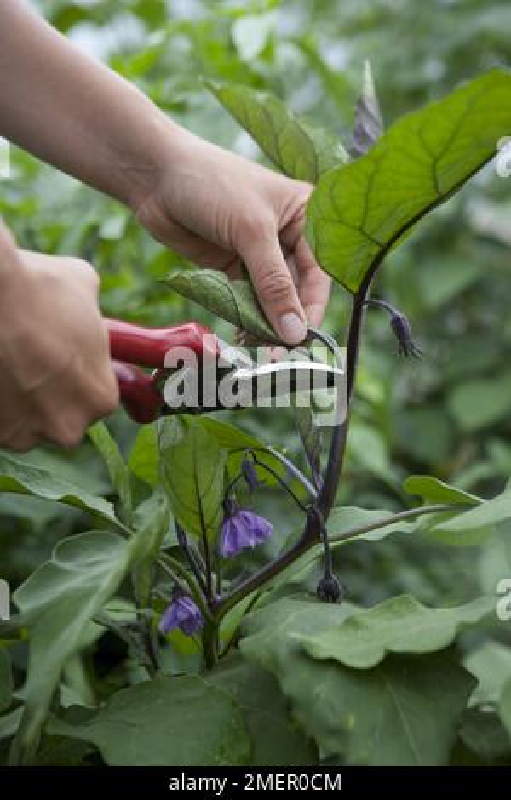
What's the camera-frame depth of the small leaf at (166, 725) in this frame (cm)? 89
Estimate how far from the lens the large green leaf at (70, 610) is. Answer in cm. 84
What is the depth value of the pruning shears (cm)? 93
